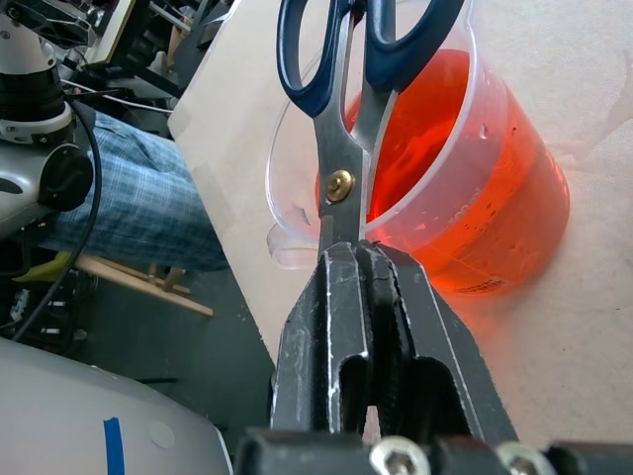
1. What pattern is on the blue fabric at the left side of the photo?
The blue fabric has a plaid pattern.
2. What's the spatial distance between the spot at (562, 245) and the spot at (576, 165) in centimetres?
Approx. 3.7 cm.
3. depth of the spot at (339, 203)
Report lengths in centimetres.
Approx. 9.9 cm.
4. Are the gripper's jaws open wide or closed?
Closed or nearly closed
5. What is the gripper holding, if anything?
It is holding a pair of scissors with dark blue handles by the blade end.
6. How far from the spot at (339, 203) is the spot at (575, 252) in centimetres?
Approx. 11.5 cm.
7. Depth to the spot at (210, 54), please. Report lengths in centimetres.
Approx. 54.3 cm.
